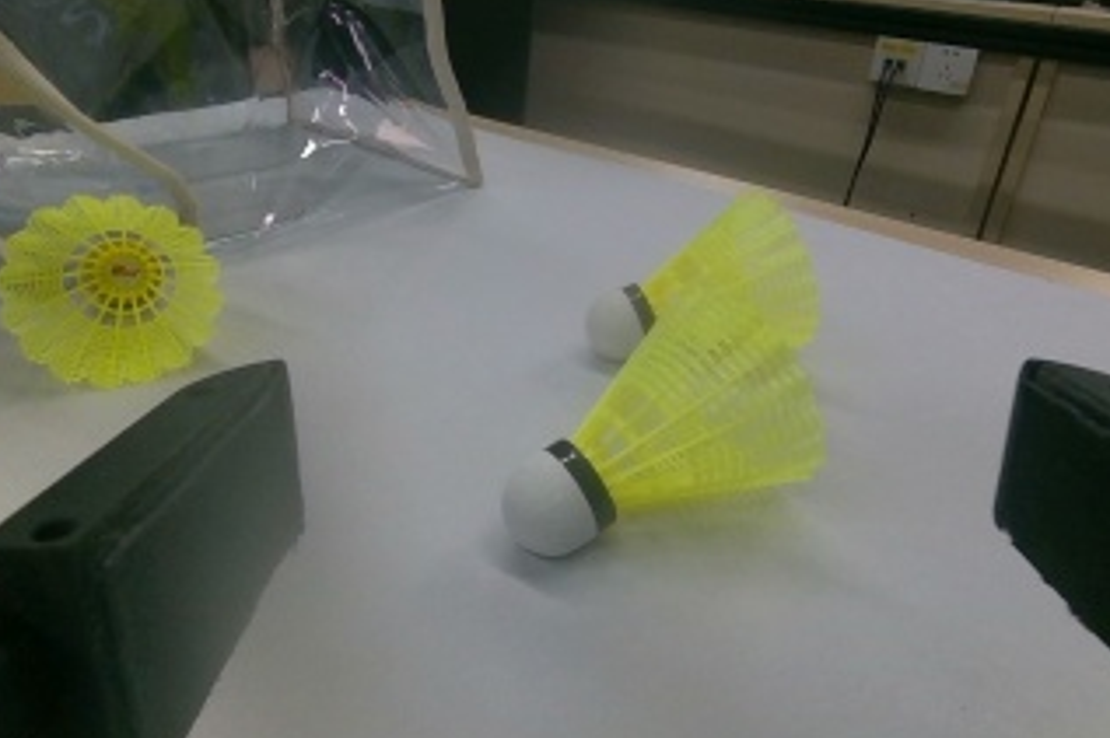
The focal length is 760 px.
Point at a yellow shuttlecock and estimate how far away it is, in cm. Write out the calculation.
Location: (103, 281)
Edge pixels: (108, 201), (108, 386)
Apparent size = 386 - 201 = 185 px
Physical size ~ 6.2 cm
Depth = focal length * physical size / apparent size = 760 * 6.2 / 185 = 25.5 cm
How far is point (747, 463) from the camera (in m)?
0.200
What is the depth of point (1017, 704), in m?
0.169
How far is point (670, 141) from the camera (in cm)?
167.9
